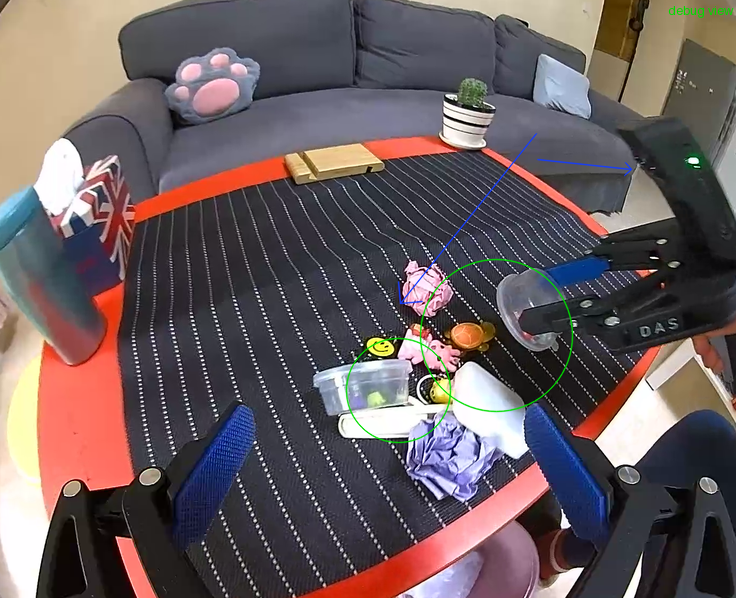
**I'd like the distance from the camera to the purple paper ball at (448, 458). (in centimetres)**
approximately 15.7 cm

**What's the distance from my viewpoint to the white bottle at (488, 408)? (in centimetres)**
approximately 17.1 cm

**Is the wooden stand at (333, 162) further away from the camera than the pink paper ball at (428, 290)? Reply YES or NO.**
YES

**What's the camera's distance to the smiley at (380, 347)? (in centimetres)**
approximately 23.1 cm

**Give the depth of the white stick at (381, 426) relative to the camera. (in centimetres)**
approximately 19.4 cm

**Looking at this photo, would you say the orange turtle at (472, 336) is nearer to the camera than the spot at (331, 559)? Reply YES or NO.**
NO

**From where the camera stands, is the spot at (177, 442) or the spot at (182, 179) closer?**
the spot at (177, 442)

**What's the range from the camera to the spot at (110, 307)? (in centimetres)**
approximately 25.8 cm

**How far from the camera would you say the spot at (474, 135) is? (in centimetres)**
approximately 50.5 cm

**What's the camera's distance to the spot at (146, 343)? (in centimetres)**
approximately 22.7 cm

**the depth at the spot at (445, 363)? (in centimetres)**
approximately 22.6 cm

